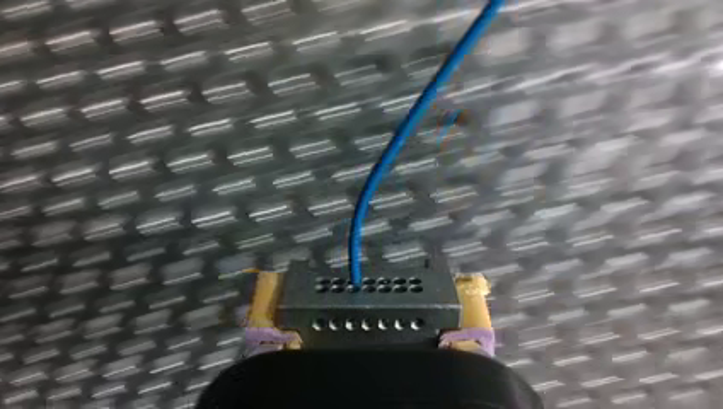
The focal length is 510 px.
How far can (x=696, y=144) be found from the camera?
0.14 meters

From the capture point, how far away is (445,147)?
0.485 feet

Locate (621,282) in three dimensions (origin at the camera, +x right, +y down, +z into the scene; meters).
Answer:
(0.081, 0.020, 0.162)

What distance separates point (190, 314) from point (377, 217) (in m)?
0.08

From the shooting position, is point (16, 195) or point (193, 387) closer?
point (16, 195)

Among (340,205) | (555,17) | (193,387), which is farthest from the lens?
(193,387)

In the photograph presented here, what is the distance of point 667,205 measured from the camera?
5.93 inches

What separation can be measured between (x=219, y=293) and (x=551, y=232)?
0.362 ft

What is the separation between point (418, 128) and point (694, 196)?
0.08 meters

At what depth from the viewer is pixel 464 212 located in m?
0.16

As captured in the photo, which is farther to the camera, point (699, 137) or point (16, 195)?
point (16, 195)

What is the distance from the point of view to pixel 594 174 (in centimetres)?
14.8

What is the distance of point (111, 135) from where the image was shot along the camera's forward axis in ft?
0.50

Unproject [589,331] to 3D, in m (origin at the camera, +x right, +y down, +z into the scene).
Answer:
(0.075, 0.037, 0.171)

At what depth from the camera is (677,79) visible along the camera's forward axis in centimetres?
13.6

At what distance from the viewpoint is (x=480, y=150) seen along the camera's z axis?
0.484 ft

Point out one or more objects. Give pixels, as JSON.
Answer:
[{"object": "connector", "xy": [367, 297]}]
